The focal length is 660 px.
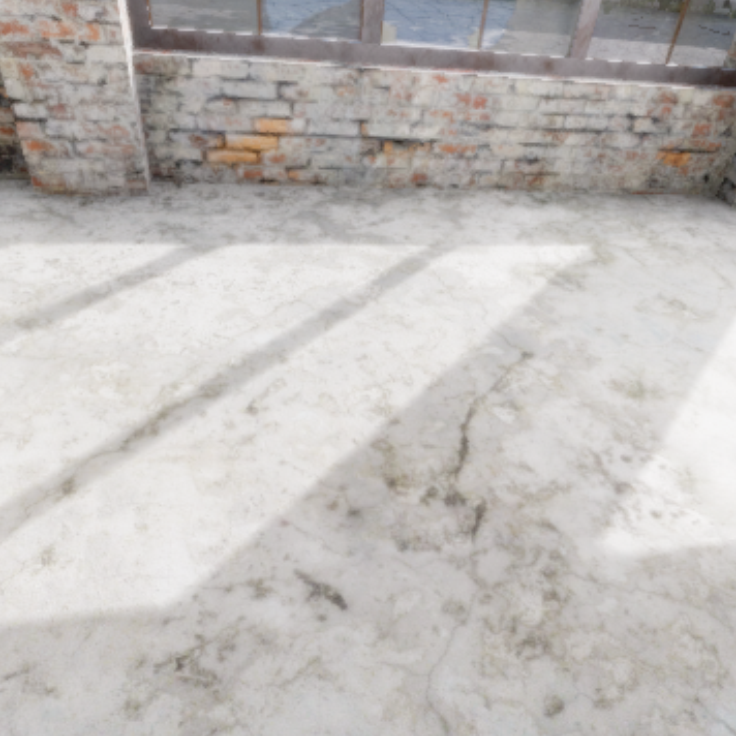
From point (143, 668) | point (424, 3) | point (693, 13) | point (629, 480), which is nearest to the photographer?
point (143, 668)

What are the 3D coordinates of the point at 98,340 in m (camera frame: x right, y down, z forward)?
(-1.14, -0.10, 2.93)

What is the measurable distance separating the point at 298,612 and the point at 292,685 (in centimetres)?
22

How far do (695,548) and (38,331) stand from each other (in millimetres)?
2769

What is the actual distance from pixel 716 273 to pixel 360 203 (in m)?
2.18

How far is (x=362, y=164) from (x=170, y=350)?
201 centimetres

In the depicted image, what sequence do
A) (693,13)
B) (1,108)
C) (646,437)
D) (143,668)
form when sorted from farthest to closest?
(693,13)
(1,108)
(646,437)
(143,668)

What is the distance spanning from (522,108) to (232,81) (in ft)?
5.72

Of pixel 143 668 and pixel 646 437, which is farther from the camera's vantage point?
pixel 646 437

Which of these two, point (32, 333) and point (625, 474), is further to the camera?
point (32, 333)

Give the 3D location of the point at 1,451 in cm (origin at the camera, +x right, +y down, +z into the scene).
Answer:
(-127, 31, 238)

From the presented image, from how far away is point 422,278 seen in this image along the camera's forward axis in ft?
11.7

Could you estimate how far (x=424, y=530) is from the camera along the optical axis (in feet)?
7.28

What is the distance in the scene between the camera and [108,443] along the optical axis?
96.4 inches

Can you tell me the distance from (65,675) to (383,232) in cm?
284

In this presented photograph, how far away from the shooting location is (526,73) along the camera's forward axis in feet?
13.8

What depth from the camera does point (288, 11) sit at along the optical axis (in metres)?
13.4

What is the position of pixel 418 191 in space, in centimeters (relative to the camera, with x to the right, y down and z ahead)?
(35, -113, 442)

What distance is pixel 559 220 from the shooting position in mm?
4262

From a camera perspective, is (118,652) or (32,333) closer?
(118,652)

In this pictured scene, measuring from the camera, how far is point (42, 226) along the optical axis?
12.0 ft

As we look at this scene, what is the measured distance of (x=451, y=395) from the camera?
2796 mm

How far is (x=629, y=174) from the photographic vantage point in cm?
462
